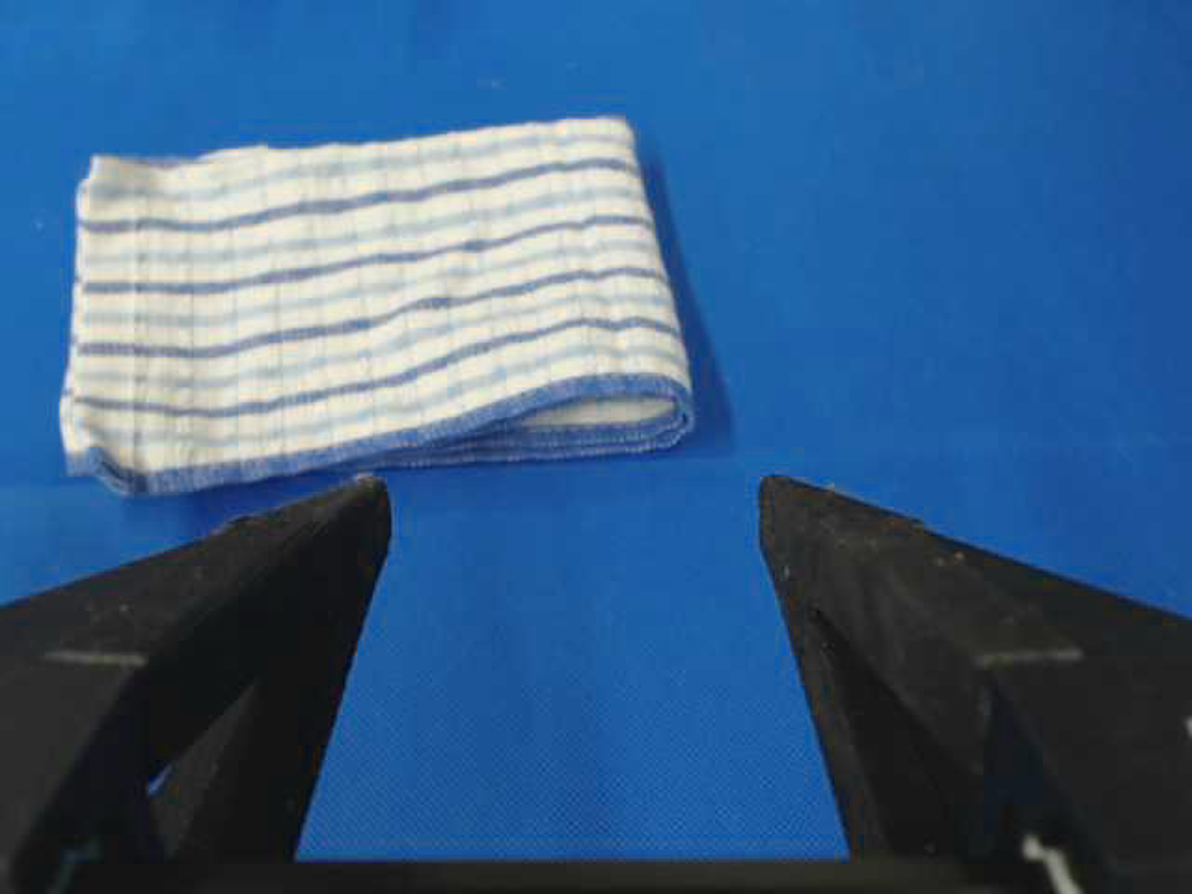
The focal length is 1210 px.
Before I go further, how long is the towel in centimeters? 18.3 cm
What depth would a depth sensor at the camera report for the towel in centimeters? 38.1 cm
